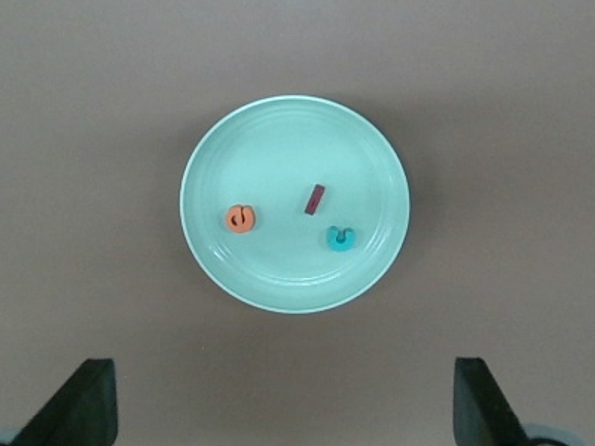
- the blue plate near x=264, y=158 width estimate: 196 millimetres
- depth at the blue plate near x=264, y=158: 507 millimetres
